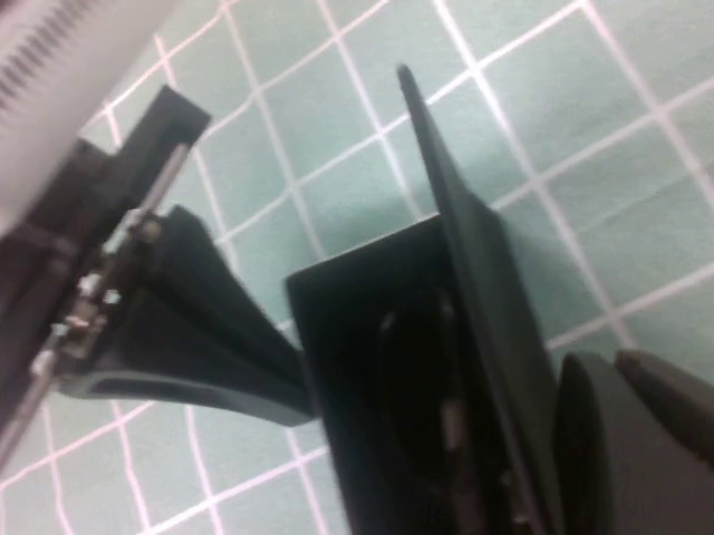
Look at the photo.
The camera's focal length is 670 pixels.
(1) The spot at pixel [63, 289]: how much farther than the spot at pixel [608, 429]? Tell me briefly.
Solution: Approximately 0.095 meters.
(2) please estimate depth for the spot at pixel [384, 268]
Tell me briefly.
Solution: That's 0.211 meters.
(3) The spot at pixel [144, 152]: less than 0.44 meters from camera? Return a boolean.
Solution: true
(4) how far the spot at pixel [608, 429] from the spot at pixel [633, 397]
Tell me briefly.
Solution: approx 0.011 meters
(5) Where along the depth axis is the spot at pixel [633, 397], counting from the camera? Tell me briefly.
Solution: 0.094 meters, roughly.
